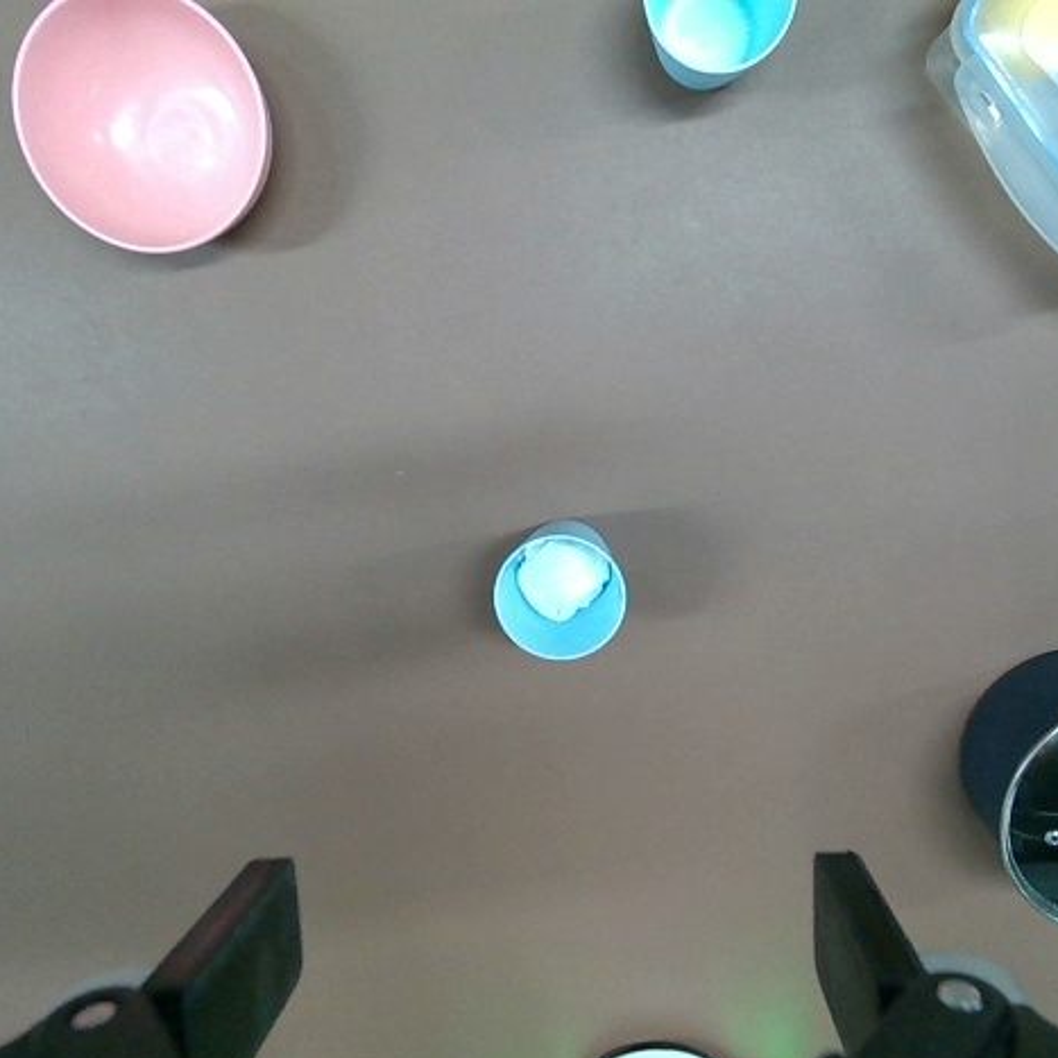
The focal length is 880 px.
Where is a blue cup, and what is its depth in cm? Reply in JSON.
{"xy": [553, 640], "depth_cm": 54.2}
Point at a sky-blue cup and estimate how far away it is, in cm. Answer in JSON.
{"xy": [710, 44], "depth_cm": 50.2}
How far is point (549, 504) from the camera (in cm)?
57.8
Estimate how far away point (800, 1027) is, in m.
0.684
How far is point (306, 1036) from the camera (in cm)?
68.9
